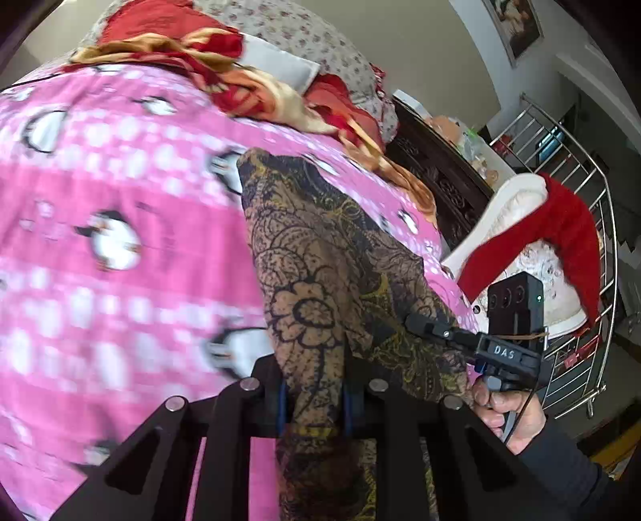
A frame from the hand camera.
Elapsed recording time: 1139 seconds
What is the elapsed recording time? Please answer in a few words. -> 1139 seconds
Calculate the distance from the dark carved cabinet at (436, 168) to the surface at (255, 71). -> Approximately 1059 mm.
Find which of the surface at (188, 170) and the dark carved cabinet at (436, 168) lies farther from the camera. -> The dark carved cabinet at (436, 168).
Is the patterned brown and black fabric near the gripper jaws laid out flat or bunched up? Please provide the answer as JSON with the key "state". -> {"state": "bunched up"}
Which is at less depth: the surface at (393, 119) or the surface at (192, 118)? -> The surface at (192, 118).
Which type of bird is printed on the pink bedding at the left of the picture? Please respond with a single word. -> Penguin
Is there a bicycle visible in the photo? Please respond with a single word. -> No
